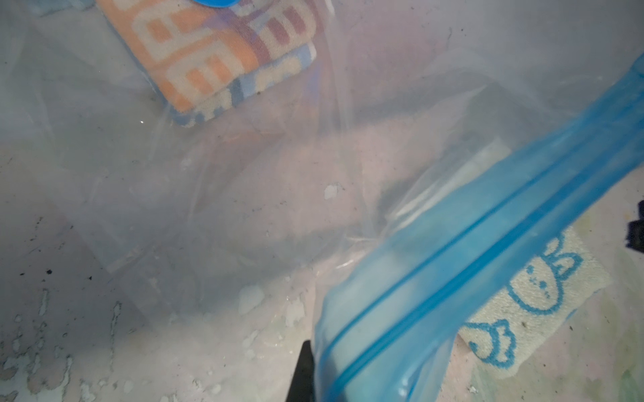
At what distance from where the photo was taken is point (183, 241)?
16.6 cm

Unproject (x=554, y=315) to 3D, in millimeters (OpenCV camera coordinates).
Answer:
(207, 81, 194)

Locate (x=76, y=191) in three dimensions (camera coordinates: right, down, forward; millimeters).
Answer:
(-168, -16, 159)

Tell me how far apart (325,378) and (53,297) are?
19.6cm

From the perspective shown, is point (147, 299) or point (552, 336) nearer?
point (147, 299)

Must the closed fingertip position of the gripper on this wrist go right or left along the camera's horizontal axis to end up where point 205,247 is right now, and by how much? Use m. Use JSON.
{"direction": "left", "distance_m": 0.081}

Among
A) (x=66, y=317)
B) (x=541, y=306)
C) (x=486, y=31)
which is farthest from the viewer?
(x=486, y=31)

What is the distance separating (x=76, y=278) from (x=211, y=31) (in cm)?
19.7

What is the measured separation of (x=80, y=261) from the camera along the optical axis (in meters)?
0.155

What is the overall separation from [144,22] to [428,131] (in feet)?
0.804

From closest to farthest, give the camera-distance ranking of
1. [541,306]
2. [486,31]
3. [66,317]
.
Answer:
[66,317] < [541,306] < [486,31]

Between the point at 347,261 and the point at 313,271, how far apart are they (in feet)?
0.093

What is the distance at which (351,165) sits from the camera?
0.189 m

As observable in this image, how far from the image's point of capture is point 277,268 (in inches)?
6.83

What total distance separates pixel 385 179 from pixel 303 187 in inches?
2.78

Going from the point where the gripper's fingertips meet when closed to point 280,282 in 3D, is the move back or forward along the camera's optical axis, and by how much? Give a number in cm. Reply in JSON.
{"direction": "forward", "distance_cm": 7.7}

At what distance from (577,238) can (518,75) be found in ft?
0.518

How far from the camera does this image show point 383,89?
0.200 metres

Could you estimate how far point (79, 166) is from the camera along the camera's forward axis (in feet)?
0.526

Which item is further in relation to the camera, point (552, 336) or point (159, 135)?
point (552, 336)

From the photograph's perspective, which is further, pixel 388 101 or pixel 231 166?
pixel 388 101

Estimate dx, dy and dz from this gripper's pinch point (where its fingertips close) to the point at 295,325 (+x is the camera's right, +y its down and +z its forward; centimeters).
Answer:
(-1.5, 2.8, 7.6)

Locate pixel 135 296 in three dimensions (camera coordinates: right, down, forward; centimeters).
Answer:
(-12.6, 5.3, 15.8)

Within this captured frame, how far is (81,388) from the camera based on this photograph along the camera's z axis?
148 mm

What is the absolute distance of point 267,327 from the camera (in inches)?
6.63

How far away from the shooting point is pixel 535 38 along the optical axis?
0.772 ft

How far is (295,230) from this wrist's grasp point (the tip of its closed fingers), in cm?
9.3
